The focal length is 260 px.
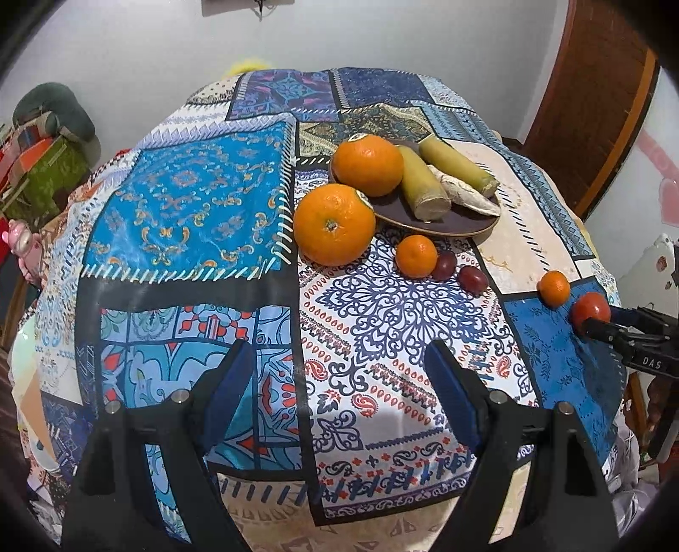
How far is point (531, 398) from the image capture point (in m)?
0.141

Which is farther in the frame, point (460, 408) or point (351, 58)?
point (351, 58)

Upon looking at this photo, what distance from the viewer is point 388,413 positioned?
143mm

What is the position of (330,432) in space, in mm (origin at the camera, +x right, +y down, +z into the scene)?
(-6, 95, 135)

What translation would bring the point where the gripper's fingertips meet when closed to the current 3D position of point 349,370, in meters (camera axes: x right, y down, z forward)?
(0.006, 0.028, 0.031)

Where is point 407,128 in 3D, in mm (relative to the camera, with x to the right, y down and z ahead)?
(110, -239, 371)

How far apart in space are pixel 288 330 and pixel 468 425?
0.134 meters

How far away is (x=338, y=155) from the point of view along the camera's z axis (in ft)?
0.719

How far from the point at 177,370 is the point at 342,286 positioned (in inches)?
5.44

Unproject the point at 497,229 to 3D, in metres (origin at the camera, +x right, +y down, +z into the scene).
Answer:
(0.174, -0.049, 0.251)

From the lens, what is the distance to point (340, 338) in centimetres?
17.5

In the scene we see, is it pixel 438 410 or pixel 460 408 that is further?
pixel 438 410

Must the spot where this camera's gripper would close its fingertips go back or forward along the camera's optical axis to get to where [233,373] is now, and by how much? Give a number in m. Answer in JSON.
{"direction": "back", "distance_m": 0.044}

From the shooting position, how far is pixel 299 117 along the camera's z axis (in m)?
0.378

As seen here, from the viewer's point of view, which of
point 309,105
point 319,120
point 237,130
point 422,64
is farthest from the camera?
point 422,64

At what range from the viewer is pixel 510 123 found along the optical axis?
5.002 ft

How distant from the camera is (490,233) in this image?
0.800 ft

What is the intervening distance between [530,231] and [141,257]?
1.400ft

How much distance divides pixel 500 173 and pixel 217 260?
389 mm

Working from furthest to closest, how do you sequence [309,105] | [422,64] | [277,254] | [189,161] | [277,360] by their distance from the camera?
[422,64], [309,105], [189,161], [277,254], [277,360]

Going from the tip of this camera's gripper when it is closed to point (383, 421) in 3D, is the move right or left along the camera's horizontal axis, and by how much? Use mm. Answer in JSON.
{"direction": "right", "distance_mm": 26}

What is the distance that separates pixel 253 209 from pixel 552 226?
0.381m

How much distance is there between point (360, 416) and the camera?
0.143m

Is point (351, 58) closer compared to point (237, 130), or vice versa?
point (237, 130)

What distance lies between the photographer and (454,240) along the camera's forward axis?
23.3cm

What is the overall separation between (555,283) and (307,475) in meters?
0.261

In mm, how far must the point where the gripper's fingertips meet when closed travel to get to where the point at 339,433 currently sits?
60
